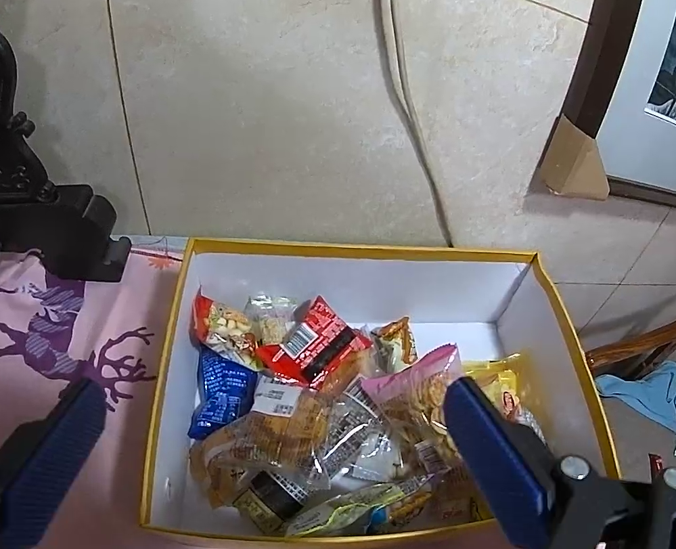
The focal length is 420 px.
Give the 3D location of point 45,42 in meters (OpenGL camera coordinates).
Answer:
(-0.277, 0.231, -0.285)

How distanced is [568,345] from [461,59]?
27.9 centimetres

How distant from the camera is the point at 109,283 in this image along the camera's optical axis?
42.4 cm

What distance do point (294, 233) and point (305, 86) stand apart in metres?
0.193

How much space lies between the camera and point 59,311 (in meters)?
0.384

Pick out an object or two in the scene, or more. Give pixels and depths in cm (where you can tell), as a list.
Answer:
- yellow-rimmed white box [344,271]: 36.4 cm
- plugged cable [398,54]
- blue packet [220,396]: 33.2 cm
- red packet [314,348]: 33.2 cm

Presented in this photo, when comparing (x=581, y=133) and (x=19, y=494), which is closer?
(x=19, y=494)

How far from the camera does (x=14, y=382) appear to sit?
12.52 inches

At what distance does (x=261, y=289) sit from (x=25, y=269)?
1.012 ft

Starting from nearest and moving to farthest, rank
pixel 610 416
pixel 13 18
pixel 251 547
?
pixel 251 547 < pixel 13 18 < pixel 610 416

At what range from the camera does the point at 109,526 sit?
25.8cm

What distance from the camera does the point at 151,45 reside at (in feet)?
1.031

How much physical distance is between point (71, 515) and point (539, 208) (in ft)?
2.048

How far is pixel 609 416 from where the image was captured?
67.1 cm

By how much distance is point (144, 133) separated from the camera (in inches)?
15.10

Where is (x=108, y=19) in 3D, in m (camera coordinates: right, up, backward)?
(-0.201, 0.236, -0.285)

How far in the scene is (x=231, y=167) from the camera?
1.407 ft

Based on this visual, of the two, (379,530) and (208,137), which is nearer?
(379,530)
